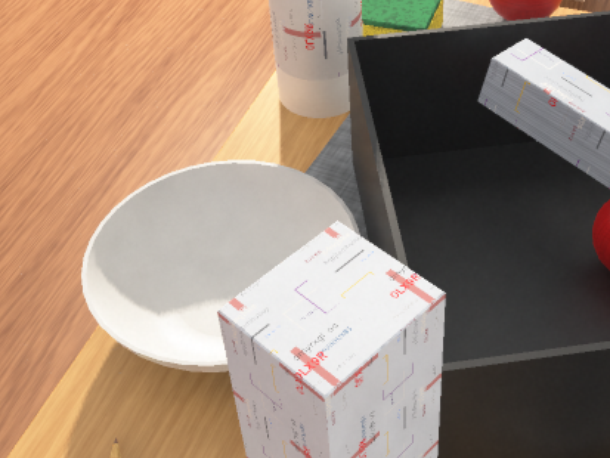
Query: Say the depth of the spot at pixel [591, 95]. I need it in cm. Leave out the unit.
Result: 63.5
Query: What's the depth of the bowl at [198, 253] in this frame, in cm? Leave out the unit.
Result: 71.3
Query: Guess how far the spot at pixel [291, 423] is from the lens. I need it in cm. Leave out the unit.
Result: 42.4
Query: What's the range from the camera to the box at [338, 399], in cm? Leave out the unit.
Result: 39.1
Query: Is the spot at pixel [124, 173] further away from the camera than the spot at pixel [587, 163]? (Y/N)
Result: Y
